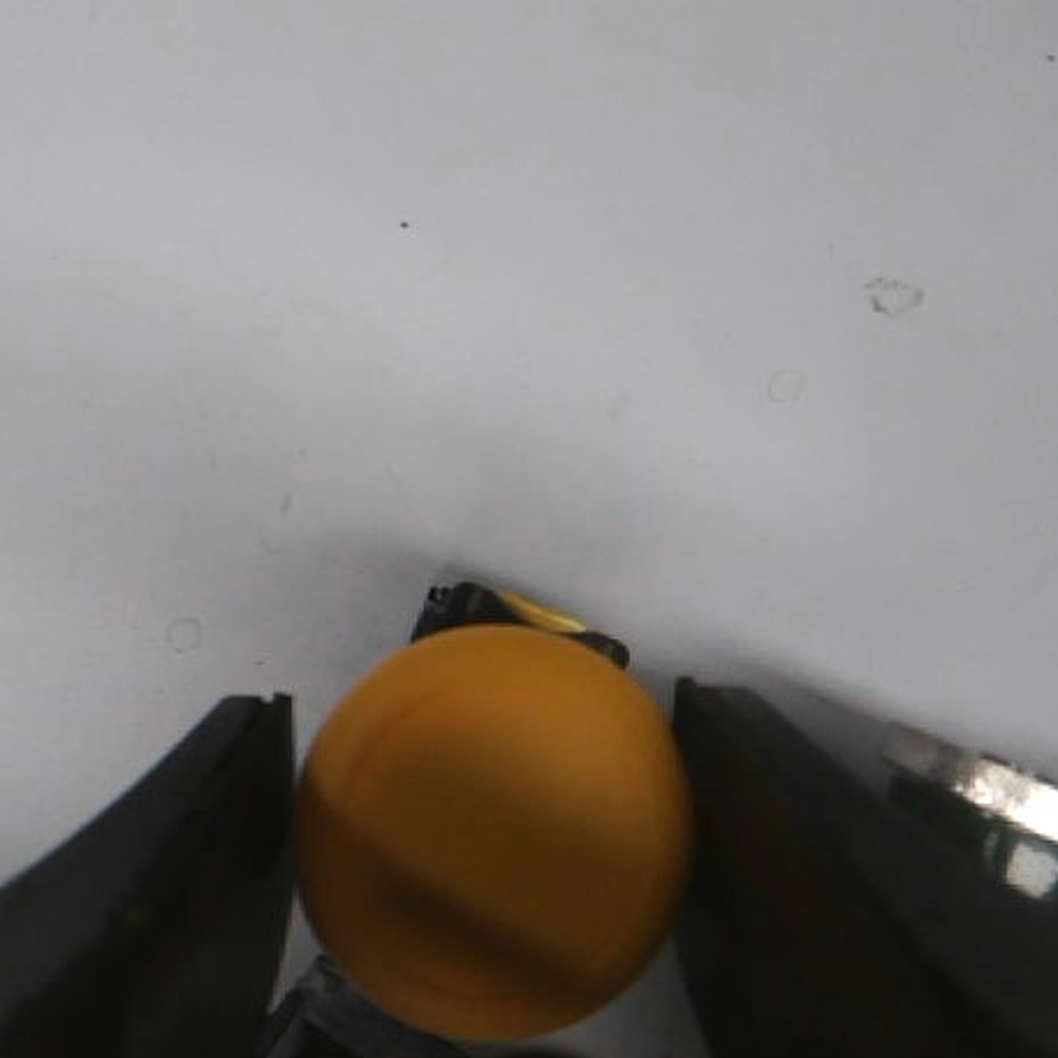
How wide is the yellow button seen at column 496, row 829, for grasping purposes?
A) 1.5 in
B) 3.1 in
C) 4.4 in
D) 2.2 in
A) 1.5 in
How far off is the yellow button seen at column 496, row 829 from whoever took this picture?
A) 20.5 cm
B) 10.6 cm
B) 10.6 cm
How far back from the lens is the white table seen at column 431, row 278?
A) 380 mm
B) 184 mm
B) 184 mm
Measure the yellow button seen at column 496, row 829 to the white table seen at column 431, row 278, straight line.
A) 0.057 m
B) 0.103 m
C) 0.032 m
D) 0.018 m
B) 0.103 m
